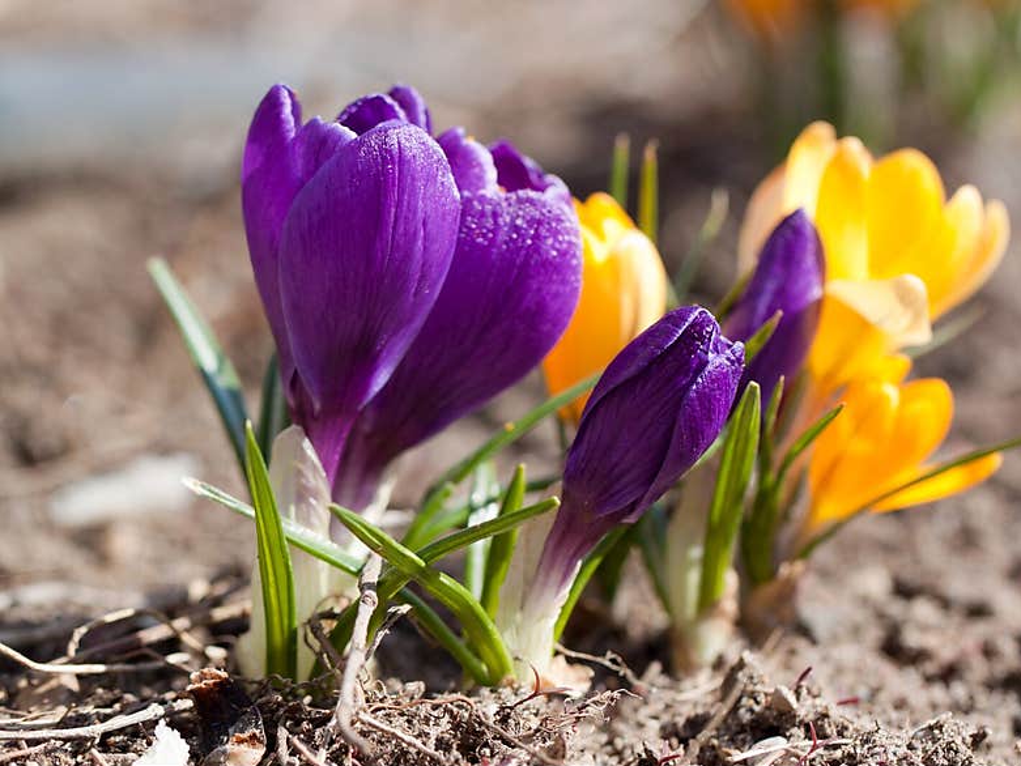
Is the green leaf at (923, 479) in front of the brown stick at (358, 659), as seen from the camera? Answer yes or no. no
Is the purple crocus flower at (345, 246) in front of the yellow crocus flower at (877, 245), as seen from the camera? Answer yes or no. yes
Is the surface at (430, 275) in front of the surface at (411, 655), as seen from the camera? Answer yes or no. yes
